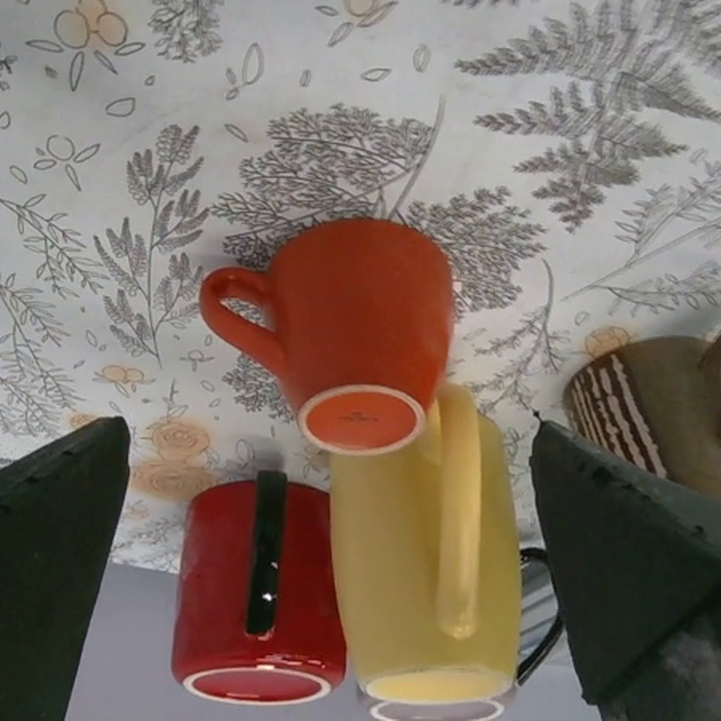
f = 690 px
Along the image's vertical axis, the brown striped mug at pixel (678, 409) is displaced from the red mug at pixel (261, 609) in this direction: up.
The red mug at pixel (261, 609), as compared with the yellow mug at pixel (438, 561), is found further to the left in the image.
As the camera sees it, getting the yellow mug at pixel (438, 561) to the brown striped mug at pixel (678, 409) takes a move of 8.4 centimetres right, 5.5 centimetres up and 0.5 centimetres back.
